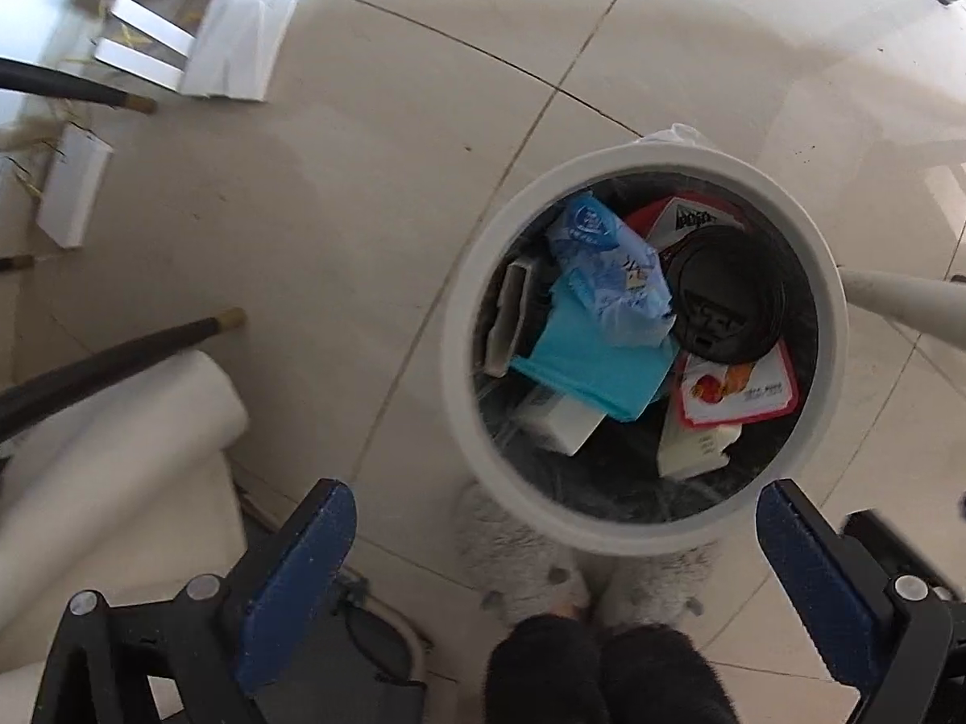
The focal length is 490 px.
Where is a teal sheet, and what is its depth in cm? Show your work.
Location: (590, 364)
Opposite edges: (544, 329), (658, 391)
Apparent size = √((658 - 544)² + (391 - 329)²) = 130 px
True size ≈ 8.0 cm
Depth = focal length · true size / apparent size = 490 · 8.0 / 130 = 30.2 cm
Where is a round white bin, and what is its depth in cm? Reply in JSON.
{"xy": [459, 347], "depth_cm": 26.0}
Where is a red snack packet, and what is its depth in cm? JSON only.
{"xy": [742, 393], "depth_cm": 30.1}
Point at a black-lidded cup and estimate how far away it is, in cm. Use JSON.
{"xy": [725, 299], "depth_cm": 30.4}
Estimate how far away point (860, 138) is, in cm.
50.6
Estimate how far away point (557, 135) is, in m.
0.490
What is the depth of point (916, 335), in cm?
56.8
